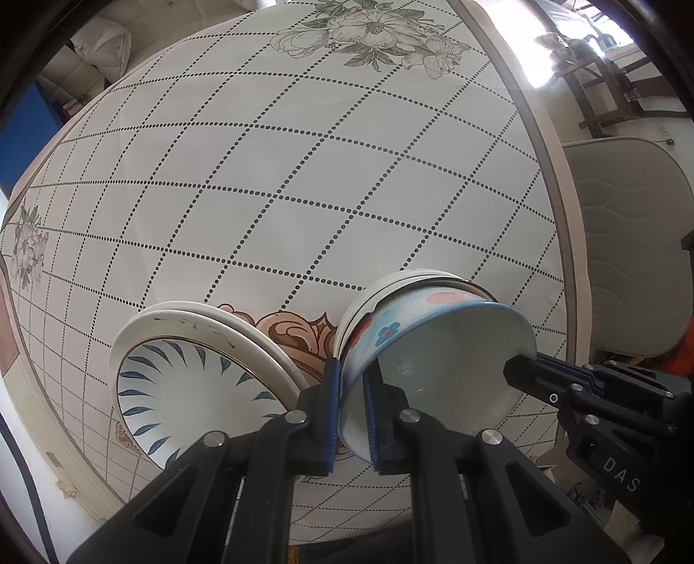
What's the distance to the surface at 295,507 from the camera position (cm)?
It's roughly 26.0 cm from the lens.
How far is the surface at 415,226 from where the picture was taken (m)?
0.206 m or so.
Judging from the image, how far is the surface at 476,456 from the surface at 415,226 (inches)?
7.0 in
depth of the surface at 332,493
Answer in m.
It's 0.258 m away.
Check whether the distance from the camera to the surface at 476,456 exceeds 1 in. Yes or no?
Yes.
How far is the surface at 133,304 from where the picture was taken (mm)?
194 mm or so.
